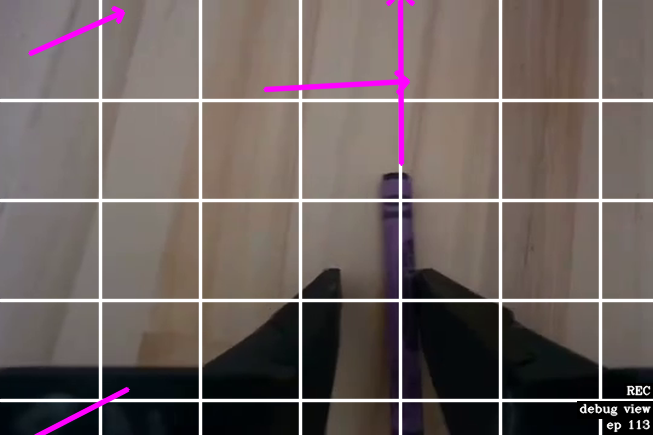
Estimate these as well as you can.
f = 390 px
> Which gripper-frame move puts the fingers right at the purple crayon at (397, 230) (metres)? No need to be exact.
right 0.00m, up 0.02m, back 0.00m
